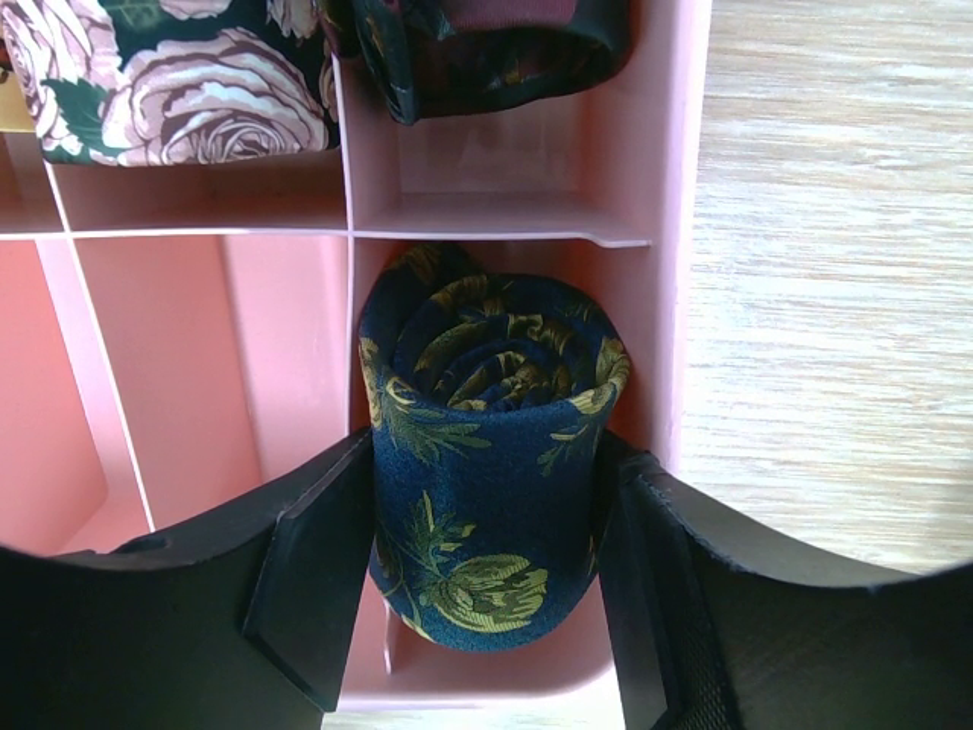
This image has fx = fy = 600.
> Determine whether the pink organizer box located at (180, 303) is positioned to the right of the gripper in the frame. (Y/N)
N
> From the fingertips, how far forward (along the gripper axis) is the pink organizer box located at (180, 303)? Answer in a sentence.
Depth-wise, along the approach, the pink organizer box located at (180, 303) lies in front of the fingers by 39 millimeters.
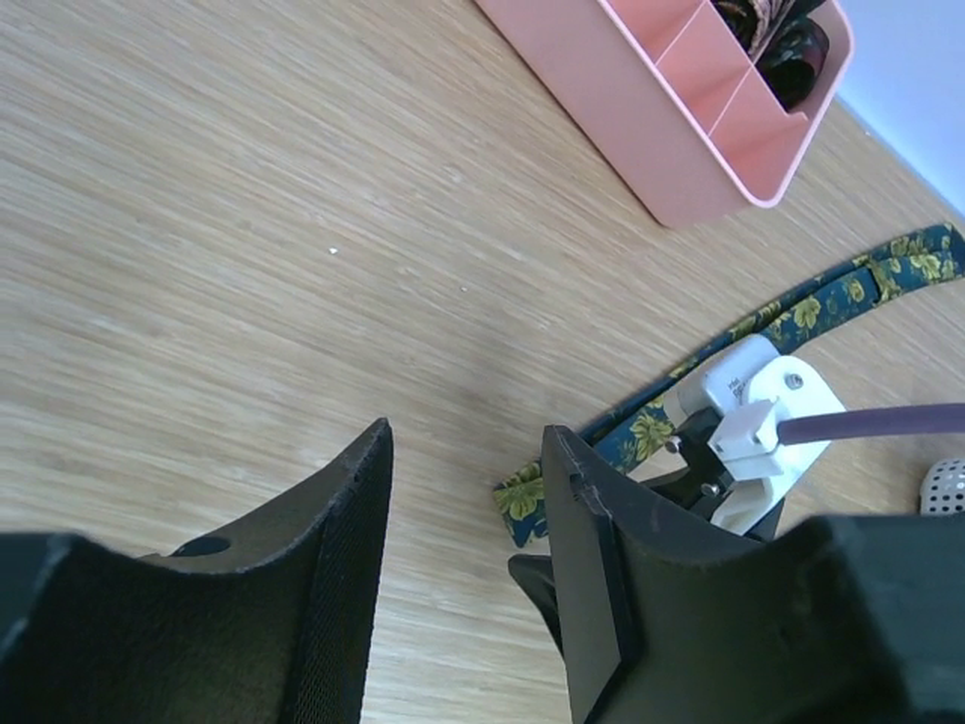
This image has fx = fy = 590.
> Determine whether the pink tray located at (655, 79) is positioned to the right of the gripper in the frame. (Y/N)
Y
> From the fingertips, how far forward (along the gripper axis) is the pink tray located at (655, 79)? Answer in a sentence.
Depth-wise, along the approach, the pink tray located at (655, 79) lies in front of the fingers by 280 millimeters.
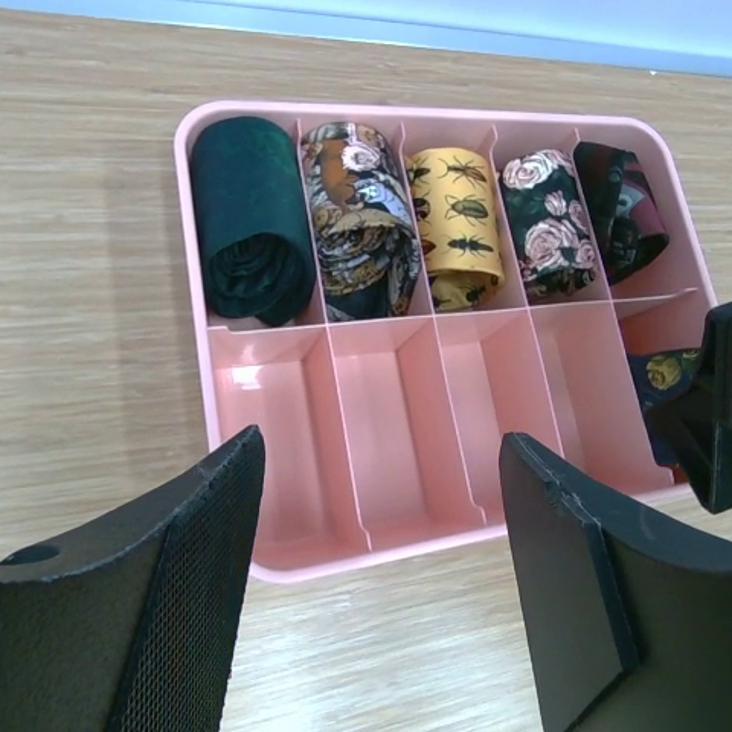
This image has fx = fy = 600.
> Determine whether the dark green roll located at (247, 191) is positioned to the right of the gripper in the frame. (Y/N)
N
> From the fingertips, how far forward (along the gripper axis) is the dark green roll located at (247, 191)? Answer in a sentence.
Depth-wise, along the approach, the dark green roll located at (247, 191) lies in front of the fingers by 163 millimeters.
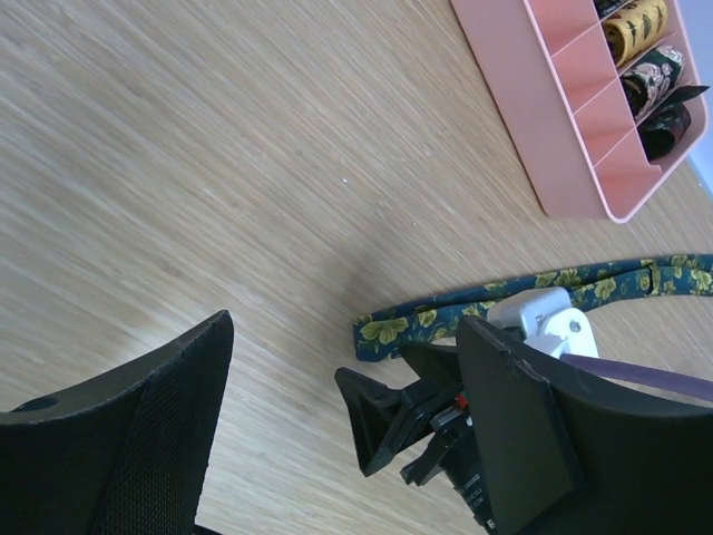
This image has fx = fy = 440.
> Determine whether the pink tray located at (540, 50) is positioned to the right of the gripper in the frame. (Y/N)
Y
> From the fingertips, how far forward (along the gripper axis) is the pink tray located at (540, 50)? Answer in a sentence.
Depth-wise, along the approach, the pink tray located at (540, 50) lies in front of the fingers by 312 millimeters.
